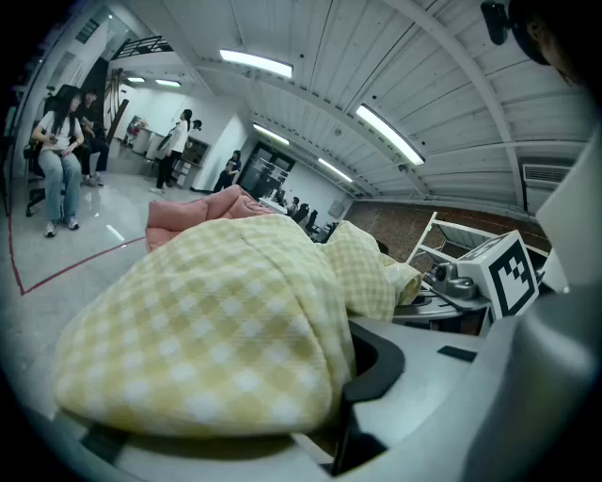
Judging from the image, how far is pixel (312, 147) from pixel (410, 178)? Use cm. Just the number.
282.7
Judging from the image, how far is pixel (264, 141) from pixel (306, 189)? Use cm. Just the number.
225.2
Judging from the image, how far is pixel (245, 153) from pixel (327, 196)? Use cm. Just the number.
325.5
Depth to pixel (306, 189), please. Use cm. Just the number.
439.2
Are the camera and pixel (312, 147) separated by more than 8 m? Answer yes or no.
no
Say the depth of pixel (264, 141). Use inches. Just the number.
165.4
